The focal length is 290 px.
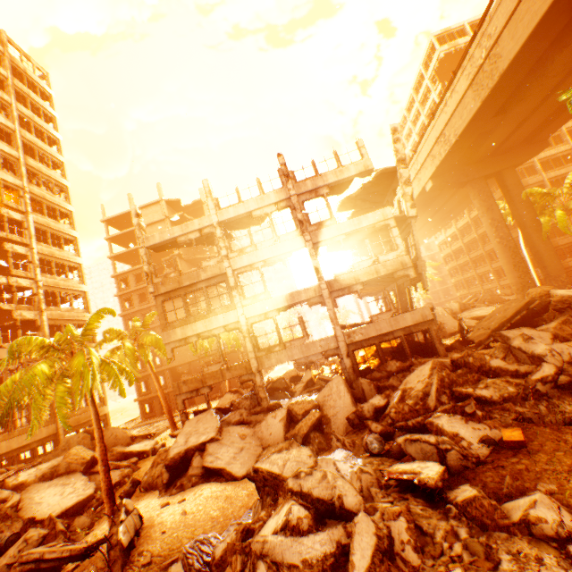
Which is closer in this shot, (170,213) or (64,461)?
(64,461)

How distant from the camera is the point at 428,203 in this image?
37.8 metres

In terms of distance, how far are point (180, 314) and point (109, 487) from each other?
1259 inches

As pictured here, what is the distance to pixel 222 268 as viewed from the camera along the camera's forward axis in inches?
677

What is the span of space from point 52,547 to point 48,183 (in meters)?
33.6

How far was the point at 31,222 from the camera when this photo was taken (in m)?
25.1

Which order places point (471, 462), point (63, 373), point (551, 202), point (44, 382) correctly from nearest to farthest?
1. point (471, 462)
2. point (44, 382)
3. point (63, 373)
4. point (551, 202)

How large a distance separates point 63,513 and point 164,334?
8912mm

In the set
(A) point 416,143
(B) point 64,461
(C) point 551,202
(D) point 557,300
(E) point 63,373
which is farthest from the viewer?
(A) point 416,143

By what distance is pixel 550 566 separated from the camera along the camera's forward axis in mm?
3912

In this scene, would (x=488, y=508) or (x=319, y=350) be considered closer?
(x=488, y=508)

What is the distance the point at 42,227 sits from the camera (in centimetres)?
2627

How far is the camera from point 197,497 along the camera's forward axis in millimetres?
10250

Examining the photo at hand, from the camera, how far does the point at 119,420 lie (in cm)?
4769

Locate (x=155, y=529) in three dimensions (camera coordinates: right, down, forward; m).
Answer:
(-4.15, 7.76, 9.12)

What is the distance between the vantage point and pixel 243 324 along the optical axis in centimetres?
1644

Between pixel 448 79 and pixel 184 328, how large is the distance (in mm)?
61309

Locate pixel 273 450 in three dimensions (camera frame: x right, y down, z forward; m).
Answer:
(-0.50, 6.74, 11.75)

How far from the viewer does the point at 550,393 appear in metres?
8.04

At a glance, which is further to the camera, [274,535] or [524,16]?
[524,16]

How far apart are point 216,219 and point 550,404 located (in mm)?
16672

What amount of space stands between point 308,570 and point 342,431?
26.8 feet

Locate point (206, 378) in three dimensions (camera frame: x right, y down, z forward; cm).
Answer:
(-457, 529, 1634)
